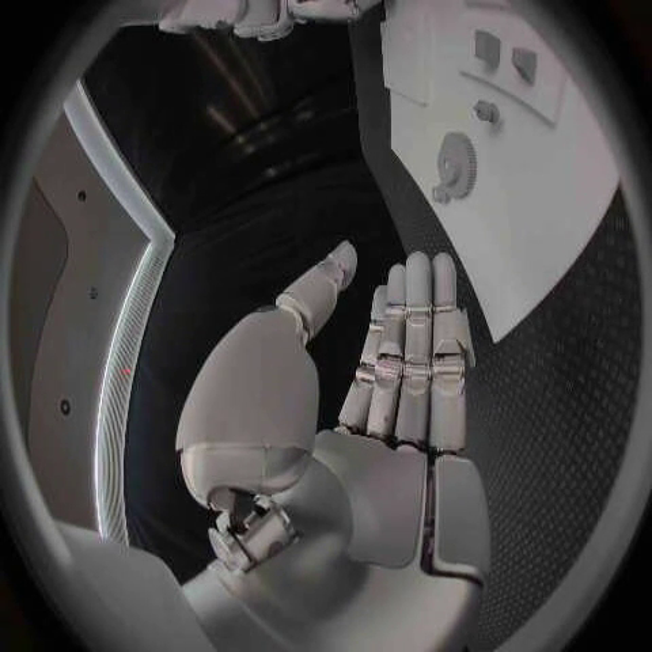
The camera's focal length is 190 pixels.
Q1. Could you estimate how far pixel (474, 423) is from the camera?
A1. The depth of pixel (474, 423) is 199 mm.

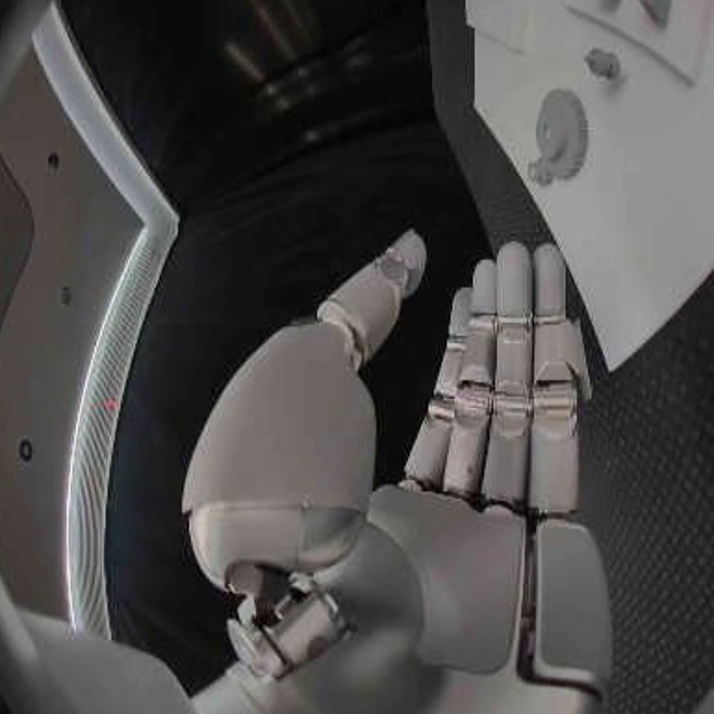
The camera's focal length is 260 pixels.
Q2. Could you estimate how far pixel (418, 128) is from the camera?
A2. The depth of pixel (418, 128) is 1087 mm.

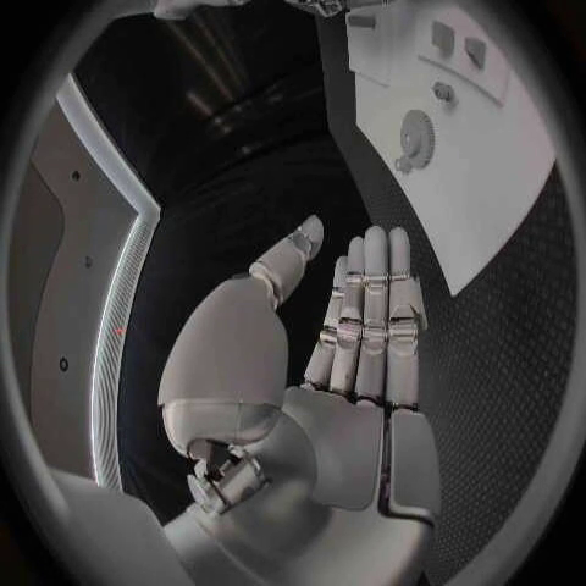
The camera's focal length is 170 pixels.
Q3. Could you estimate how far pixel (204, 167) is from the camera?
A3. The depth of pixel (204, 167) is 1173 mm.

